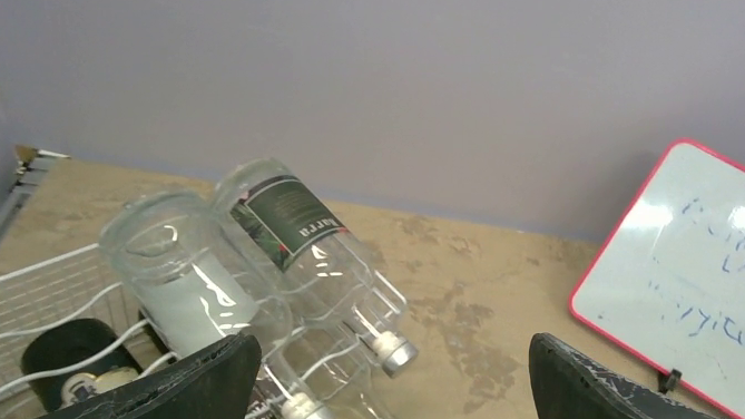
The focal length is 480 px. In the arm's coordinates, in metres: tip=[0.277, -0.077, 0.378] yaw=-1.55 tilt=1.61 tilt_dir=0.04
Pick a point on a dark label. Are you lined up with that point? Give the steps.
Dark label: at (278, 212)
Going straight down, the gripper lands: below the image
Gap right in the image ≈ -0.065 m
Gap up in the image ≈ 0.234 m
Image right, in the arm's axes = (cos(yaw), sin(yaw)) = (cos(-1.55), sin(-1.55)) = (0.021, -1.000)
Image up, in the arm's axes = (-sin(yaw), cos(yaw)) = (1.000, 0.021)
Move = gap right × image right + gap up × image up = -0.065 × (0.021, -1.000) + 0.234 × (1.000, 0.021) = (0.233, 0.070) m
Target = tip + move = (0.277, -0.077) + (0.233, 0.070) = (0.510, -0.007) m
Length of the move = √(0.233² + 0.070²) = 0.243 m
Lined up (within 0.02 m)? 0.243 ≥ 0.02, so no
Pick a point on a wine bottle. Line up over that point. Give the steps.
Wine bottle: at (76, 340)
Going straight down, the gripper lands: below the image
Gap right in the image ≈ -0.210 m
Gap up in the image ≈ 0.155 m
Image right, in the arm's axes = (cos(yaw), sin(yaw)) = (cos(-1.55), sin(-1.55)) = (0.021, -1.000)
Image up, in the arm's axes = (-sin(yaw), cos(yaw)) = (1.000, 0.021)
Move = gap right × image right + gap up × image up = -0.210 × (0.021, -1.000) + 0.155 × (1.000, 0.021) = (0.151, 0.213) m
Target = tip + move = (0.277, -0.077) + (0.151, 0.213) = (0.428, 0.136) m
Length of the move = √(0.151² + 0.213²) = 0.261 m
Lined up already (within 0.02 m)? 0.261 ≥ 0.02, so no
